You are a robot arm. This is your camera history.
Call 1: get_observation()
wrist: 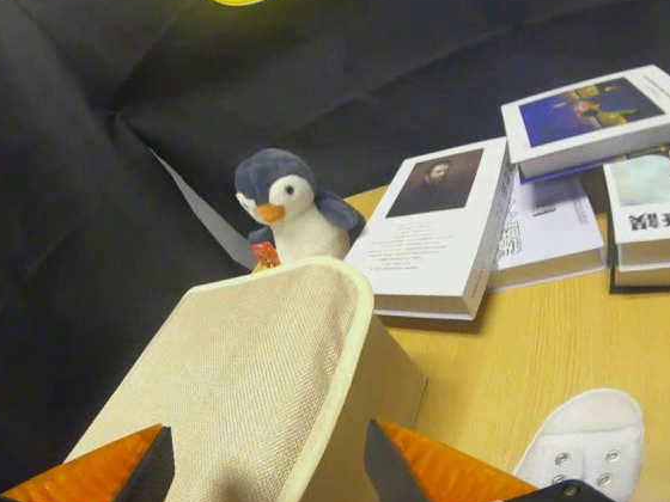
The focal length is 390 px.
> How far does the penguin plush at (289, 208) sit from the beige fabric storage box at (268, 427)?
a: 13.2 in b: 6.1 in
a
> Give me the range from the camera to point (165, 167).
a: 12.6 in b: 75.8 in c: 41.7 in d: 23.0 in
c
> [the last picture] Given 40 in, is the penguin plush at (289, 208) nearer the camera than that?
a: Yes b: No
a
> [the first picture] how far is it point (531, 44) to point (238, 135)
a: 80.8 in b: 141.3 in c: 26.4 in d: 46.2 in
c
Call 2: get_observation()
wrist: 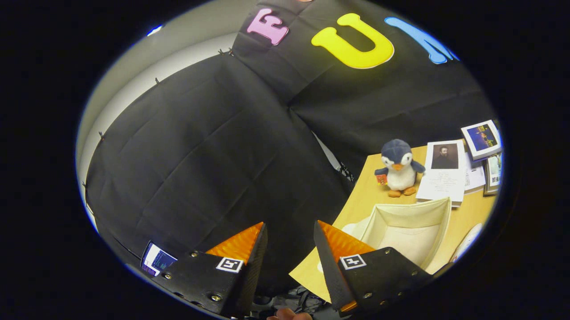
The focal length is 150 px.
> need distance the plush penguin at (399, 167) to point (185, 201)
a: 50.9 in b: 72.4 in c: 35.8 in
c
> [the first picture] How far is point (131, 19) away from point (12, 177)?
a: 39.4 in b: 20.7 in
b
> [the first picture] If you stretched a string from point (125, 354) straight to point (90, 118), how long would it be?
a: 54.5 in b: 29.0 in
b
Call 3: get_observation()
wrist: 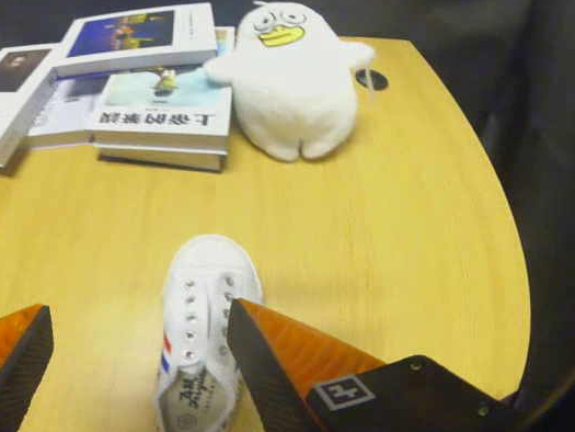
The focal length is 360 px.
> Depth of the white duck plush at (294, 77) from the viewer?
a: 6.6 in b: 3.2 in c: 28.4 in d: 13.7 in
d
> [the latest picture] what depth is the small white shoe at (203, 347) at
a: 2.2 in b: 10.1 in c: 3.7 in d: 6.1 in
b
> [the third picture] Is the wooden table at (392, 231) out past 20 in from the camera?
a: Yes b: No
b
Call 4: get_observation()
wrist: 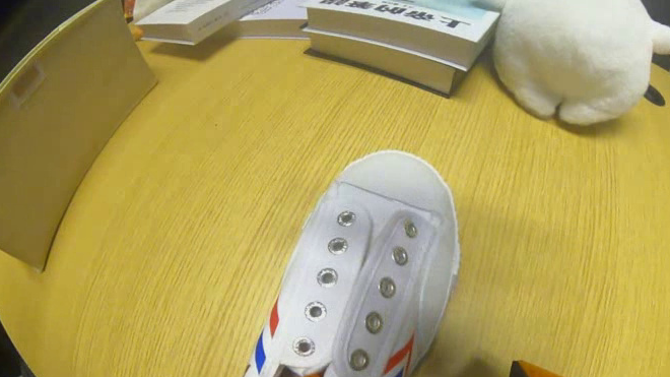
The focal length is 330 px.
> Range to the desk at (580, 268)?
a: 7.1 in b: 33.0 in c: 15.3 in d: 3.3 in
a
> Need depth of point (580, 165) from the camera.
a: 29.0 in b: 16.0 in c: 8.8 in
c
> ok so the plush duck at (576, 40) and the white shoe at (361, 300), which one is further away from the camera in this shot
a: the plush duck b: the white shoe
a
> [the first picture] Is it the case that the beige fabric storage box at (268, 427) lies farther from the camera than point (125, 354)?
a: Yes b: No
b
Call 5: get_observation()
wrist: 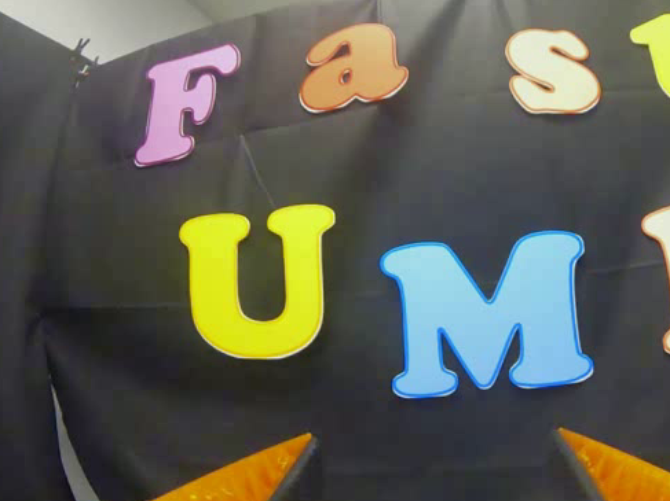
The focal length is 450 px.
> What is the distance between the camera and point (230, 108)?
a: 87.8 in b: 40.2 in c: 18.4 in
b
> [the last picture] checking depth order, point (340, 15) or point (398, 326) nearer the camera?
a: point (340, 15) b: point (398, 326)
b
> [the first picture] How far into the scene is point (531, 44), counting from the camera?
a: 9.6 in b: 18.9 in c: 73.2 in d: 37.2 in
b
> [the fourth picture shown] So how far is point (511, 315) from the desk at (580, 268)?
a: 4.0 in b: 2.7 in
b
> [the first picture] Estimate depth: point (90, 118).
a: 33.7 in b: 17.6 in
a
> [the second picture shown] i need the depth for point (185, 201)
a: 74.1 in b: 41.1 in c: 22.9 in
c
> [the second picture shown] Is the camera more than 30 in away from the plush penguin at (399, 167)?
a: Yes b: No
b
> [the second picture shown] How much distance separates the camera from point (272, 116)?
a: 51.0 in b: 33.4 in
b
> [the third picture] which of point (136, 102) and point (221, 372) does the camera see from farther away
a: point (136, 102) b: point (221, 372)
a
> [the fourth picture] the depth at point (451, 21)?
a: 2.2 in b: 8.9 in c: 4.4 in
b
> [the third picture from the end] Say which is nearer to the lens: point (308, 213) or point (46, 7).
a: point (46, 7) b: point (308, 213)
b
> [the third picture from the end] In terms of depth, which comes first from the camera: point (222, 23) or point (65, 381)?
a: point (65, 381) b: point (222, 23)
a
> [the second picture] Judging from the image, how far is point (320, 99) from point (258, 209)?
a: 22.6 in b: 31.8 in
b
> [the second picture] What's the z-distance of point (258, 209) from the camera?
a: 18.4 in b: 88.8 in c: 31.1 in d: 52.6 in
c
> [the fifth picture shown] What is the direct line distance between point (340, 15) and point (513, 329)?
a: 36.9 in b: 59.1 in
a
